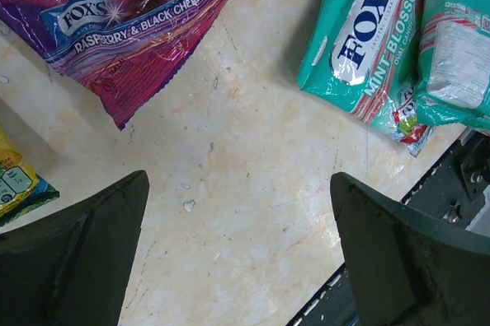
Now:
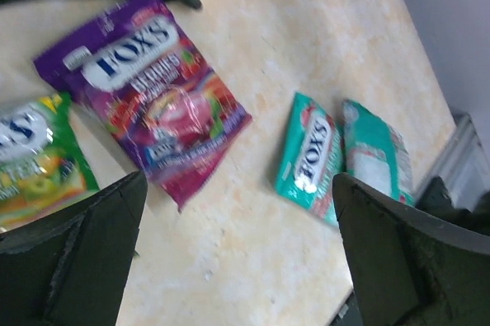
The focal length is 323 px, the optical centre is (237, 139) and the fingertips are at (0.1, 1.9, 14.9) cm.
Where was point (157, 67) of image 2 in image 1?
out of view
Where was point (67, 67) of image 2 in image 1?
out of view
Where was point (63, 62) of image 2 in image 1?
out of view
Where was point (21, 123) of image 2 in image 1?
out of view
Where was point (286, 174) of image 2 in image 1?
[318, 57]
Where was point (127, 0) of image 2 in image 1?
out of view
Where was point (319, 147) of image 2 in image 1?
[379, 11]
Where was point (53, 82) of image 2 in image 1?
out of view
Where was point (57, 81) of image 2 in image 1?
out of view
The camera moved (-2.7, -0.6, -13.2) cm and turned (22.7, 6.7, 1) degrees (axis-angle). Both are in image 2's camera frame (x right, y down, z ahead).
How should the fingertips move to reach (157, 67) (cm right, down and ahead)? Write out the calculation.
In image 1: out of view, so can't triangulate
Depth by eye: about 28.1 cm
Right of the camera = (x - centre x) * depth / focal length = (157 - 237) * 28.1 / 323 = -7.0 cm
Down from the camera = (y - centre y) * depth / focal length = (67 - 139) * 28.1 / 323 = -6.3 cm
From the fingertips = (right, down, depth) - fingertips = (-7.0, -6.3, 28.1) - (0.1, 1.9, 14.9) = (-7.1, -8.2, 13.2) cm
If I closed now, would that point be between the fingertips? no
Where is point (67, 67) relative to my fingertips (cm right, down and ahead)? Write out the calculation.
In image 1: out of view, so can't triangulate
Depth by eye: about 25.0 cm
Right of the camera = (x - centre x) * depth / focal length = (67 - 237) * 25.0 / 323 = -13.2 cm
Down from the camera = (y - centre y) * depth / focal length = (67 - 139) * 25.0 / 323 = -5.6 cm
From the fingertips = (right, down, depth) - fingertips = (-13.2, -5.6, 25.0) - (0.1, 1.9, 14.9) = (-13.3, -7.5, 10.1) cm
If I closed now, would that point be between the fingertips? no
